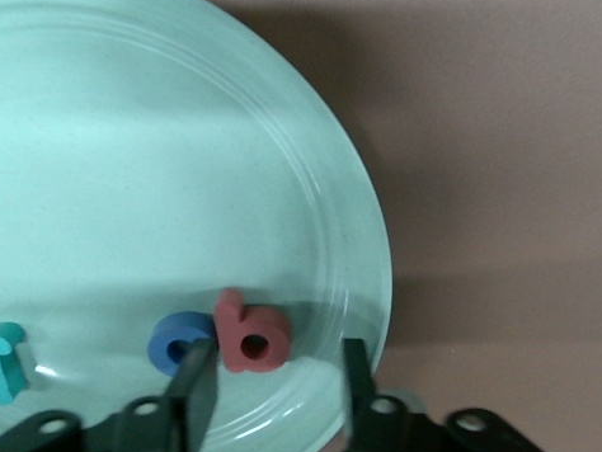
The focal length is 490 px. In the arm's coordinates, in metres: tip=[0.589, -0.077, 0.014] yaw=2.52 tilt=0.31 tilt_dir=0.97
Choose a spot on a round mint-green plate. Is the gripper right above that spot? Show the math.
Round mint-green plate: at (90, 122)
Where the gripper would land: (278, 352)
Error right in the image ~ -0.056 m
Error up in the image ~ 0.079 m
Image right, in the arm's axes = (cos(yaw), sin(yaw)) = (cos(2.52), sin(2.52)) = (-0.813, 0.582)
Image up, in the arm's axes = (-sin(yaw), cos(yaw)) = (-0.582, -0.813)
Move = error right * image right + error up * image up = -0.056 * (-0.813, 0.582) + 0.079 * (-0.582, -0.813) = (0.000, -0.097) m
Goal = tip + move = (0.589, -0.077) + (0.000, -0.097) = (0.589, -0.174) m
Distance to move = sqrt(0.000**2 + (-0.097)**2) = 0.097 m
Lined up (within 0.02 m)? 0.097 >= 0.02, so no
